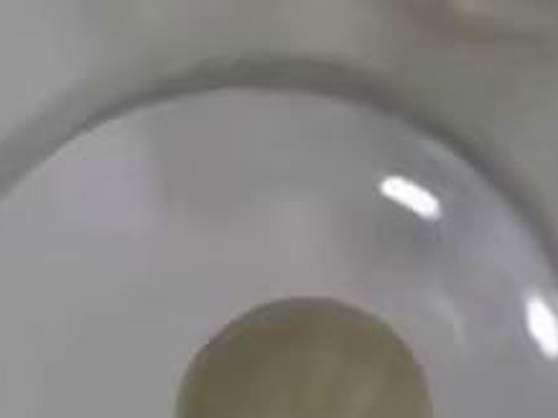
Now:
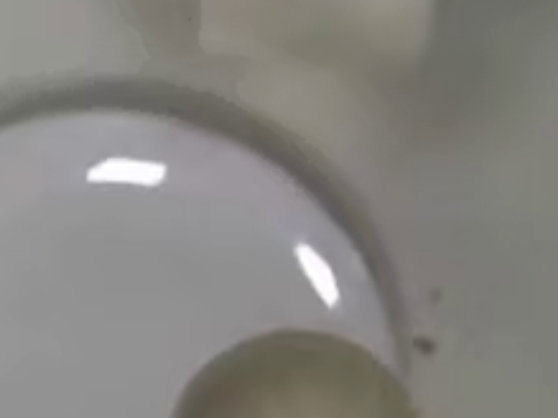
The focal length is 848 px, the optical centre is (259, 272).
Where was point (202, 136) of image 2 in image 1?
[379, 122]
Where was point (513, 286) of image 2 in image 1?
out of view
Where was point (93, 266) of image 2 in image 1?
[243, 268]
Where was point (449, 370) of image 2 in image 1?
out of view
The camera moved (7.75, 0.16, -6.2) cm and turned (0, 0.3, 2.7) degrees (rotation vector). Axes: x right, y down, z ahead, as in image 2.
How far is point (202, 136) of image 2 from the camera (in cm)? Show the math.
In image 1: (379, 122)
Lens distortion: small
Without the rotation = (379, 122) rotated by (0, -0.3, -2.7) degrees = (367, 117)
Shift in x = 367 − 202 = 165 px
Pixels from centre = 367 − 259 = 108 px
Depth = (focal length × move right − pixels from centre × move ahead) / shift = (848 × 7.75 − 108 × (-6.2)) / 165 = (6572 − (-669.6)) / 165 = 7241.6 / 165 = 43.9 cm
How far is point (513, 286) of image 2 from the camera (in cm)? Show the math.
In image 1: out of view, so can't triangulate
Estimated depth ≈ 49.3 cm
